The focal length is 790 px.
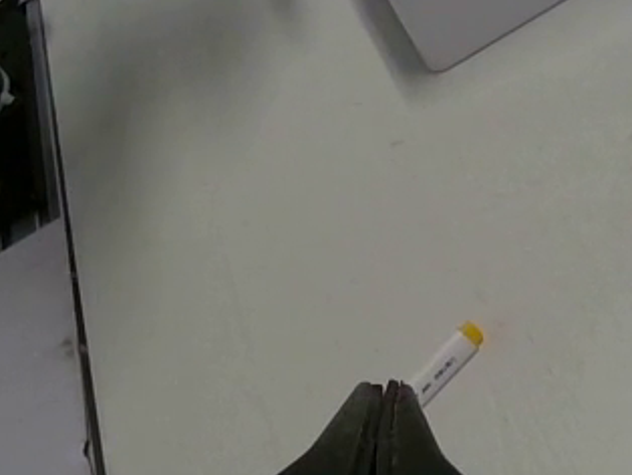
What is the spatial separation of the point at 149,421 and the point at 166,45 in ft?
0.865

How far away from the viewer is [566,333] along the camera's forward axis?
0.325 metres

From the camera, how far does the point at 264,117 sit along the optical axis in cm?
47.5

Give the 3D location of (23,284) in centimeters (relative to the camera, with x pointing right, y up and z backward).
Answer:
(-17.4, -3.0, -49.9)

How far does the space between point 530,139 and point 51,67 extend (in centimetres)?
37.1

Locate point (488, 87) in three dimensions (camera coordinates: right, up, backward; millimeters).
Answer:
(90, 77, -410)

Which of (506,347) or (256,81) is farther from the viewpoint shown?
(256,81)

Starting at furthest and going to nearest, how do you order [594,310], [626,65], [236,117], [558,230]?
[236,117] → [626,65] → [558,230] → [594,310]

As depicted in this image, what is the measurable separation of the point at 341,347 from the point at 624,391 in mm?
134

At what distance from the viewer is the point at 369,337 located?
37.0 centimetres

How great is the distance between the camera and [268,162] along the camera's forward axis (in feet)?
1.497

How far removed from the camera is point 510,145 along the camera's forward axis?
385mm

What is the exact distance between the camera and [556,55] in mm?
399

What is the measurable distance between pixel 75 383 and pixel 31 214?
0.444ft

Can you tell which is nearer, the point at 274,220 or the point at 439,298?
the point at 439,298

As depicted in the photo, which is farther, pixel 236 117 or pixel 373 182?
pixel 236 117

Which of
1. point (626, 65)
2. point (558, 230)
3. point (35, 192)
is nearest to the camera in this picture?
point (558, 230)

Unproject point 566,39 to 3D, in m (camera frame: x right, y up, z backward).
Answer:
(0.129, 0.101, -0.401)

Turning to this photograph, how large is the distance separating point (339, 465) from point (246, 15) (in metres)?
0.464

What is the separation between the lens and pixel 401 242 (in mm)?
388

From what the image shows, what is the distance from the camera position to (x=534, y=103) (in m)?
0.391

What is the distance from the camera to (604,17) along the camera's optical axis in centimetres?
39.6

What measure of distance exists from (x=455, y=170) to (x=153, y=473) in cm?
21.1
